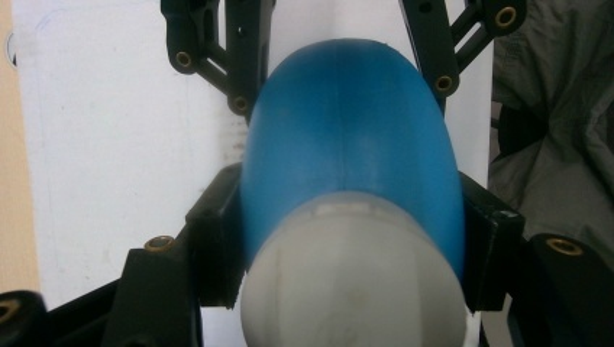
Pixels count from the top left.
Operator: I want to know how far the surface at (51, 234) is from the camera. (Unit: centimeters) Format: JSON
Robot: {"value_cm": 36.8}
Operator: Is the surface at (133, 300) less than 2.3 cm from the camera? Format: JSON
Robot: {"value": false}
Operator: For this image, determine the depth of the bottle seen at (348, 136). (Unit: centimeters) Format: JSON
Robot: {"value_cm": 6.5}
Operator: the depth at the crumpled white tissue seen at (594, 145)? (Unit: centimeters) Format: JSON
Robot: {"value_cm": null}
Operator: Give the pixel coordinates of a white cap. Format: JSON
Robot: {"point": [355, 288]}
